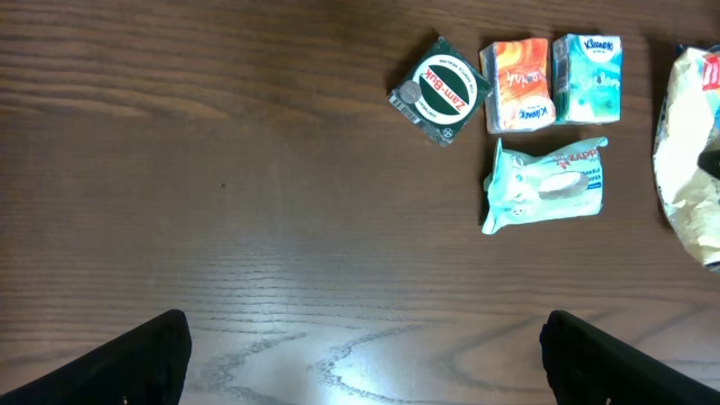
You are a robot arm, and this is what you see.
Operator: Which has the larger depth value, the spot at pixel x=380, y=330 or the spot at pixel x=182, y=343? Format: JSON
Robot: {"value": "spot at pixel x=380, y=330"}
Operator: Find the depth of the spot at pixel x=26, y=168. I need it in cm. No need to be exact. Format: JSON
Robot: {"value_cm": 28}
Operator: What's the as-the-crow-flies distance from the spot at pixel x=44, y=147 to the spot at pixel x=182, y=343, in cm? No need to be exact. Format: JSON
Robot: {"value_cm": 28}
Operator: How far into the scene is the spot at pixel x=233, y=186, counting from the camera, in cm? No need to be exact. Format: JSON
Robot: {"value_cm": 30}
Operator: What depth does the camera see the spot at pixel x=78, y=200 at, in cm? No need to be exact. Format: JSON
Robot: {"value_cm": 28}
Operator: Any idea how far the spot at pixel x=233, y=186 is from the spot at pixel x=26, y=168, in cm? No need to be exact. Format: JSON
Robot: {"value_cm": 15}
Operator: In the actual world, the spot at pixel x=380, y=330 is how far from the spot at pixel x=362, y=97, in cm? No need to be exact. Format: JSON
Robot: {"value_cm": 20}
